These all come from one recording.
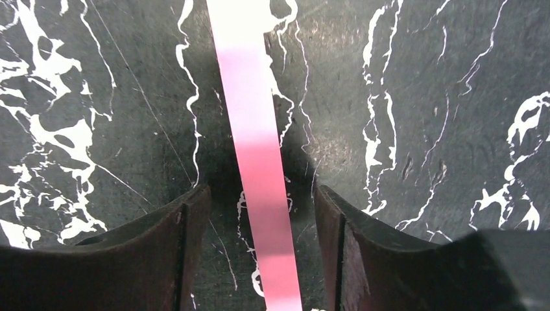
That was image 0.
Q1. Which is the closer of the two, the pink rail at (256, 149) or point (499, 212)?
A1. Measured from the camera, the closer of the pink rail at (256, 149) and point (499, 212) is the pink rail at (256, 149).

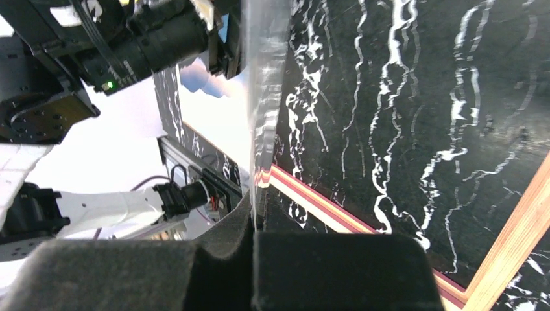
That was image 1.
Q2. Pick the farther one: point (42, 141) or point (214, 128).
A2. Between point (42, 141) and point (214, 128), the one lying at greater depth is point (214, 128).

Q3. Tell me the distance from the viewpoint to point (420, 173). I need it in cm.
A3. Point (420, 173) appears at a camera distance of 26.2 cm.

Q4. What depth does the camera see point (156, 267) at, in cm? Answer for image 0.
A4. Judging by eye, point (156, 267) is 7.8 cm from the camera.

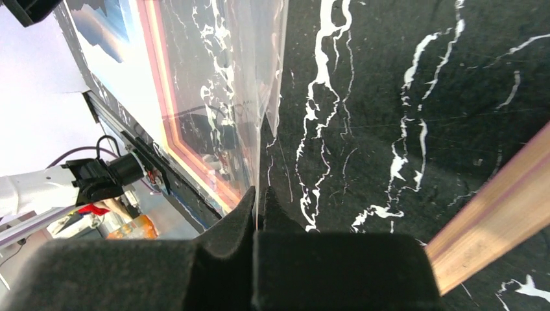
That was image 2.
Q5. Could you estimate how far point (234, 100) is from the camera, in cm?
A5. The range from the camera to point (234, 100) is 24.9 cm.

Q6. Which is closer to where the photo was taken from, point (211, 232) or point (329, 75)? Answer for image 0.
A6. Of point (329, 75) and point (211, 232), the one nearer the lens is point (329, 75).

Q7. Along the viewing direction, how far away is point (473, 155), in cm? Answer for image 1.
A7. Relative to the camera, point (473, 155) sits at a depth of 22.3 cm.

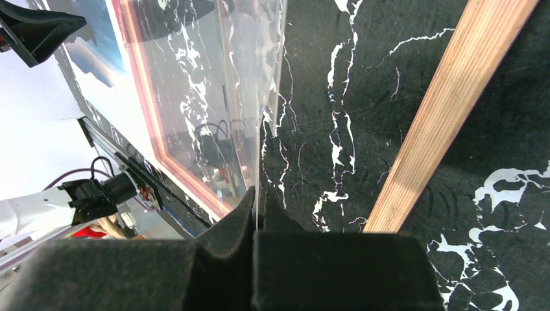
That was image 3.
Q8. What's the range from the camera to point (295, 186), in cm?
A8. The depth at point (295, 186) is 24.2 cm.

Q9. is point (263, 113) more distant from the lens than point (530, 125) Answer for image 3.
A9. yes

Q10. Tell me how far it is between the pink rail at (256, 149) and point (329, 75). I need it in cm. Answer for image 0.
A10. Point (329, 75) lies at a distance from the pink rail at (256, 149) of about 5.3 cm.

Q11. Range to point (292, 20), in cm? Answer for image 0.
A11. In camera coordinates, point (292, 20) has a depth of 13.0 cm.

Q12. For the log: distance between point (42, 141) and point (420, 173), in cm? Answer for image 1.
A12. Measured in 3D, the distance from point (42, 141) to point (420, 173) is 34.9 cm.

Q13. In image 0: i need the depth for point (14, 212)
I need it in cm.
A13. Looking through the camera, point (14, 212) is about 14.7 cm away.

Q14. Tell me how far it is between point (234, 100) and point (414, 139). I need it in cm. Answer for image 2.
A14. The actual distance between point (234, 100) and point (414, 139) is close to 15.5 cm.

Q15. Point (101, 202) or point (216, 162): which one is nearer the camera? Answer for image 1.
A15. In the comparison between point (101, 202) and point (216, 162), the closer to the camera is point (101, 202).

